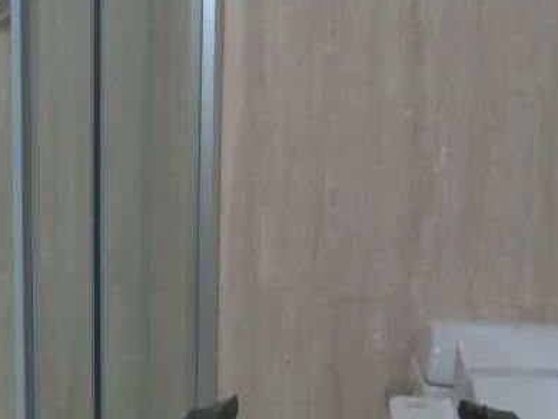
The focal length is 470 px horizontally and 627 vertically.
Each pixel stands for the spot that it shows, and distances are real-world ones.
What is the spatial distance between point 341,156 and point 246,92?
192 millimetres

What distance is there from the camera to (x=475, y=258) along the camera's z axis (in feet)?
2.727

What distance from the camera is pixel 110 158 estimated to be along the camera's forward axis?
0.506m

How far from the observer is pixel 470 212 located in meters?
0.835

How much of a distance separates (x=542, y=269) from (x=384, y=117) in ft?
1.198

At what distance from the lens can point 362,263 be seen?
840 mm

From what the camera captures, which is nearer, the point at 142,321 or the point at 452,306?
the point at 142,321

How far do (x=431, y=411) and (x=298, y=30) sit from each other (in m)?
0.550

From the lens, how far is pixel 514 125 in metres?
0.831

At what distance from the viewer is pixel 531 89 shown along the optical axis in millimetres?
828

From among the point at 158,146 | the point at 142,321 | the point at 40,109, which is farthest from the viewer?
the point at 158,146

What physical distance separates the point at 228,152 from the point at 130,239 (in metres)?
0.330

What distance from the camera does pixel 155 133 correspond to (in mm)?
721

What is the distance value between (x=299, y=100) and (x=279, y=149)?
76 millimetres

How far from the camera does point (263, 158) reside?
2.843ft

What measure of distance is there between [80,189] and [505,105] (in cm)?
71.5

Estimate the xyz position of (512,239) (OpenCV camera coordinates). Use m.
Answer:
(0.433, 0.041, 0.827)

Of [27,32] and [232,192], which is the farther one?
[232,192]

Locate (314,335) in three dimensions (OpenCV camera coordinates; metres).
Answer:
(0.063, 0.171, 0.833)

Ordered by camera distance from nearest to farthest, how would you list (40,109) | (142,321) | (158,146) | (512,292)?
(40,109) < (142,321) < (158,146) < (512,292)

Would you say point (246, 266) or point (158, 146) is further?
point (246, 266)

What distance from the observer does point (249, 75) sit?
2.882ft

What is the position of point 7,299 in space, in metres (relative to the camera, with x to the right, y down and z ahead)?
(-0.487, 0.125, 0.896)
